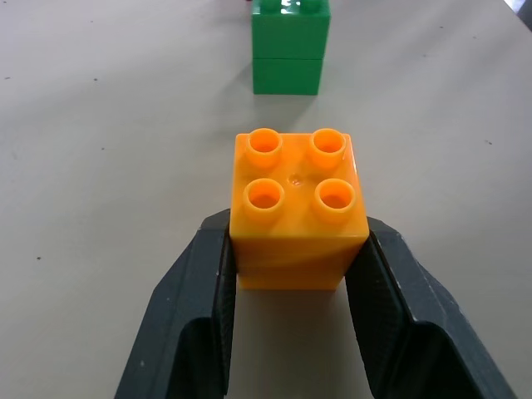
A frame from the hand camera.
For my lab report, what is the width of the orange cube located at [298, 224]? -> My estimate is 3.2 cm.
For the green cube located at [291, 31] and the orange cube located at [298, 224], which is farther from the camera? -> Probably the green cube.
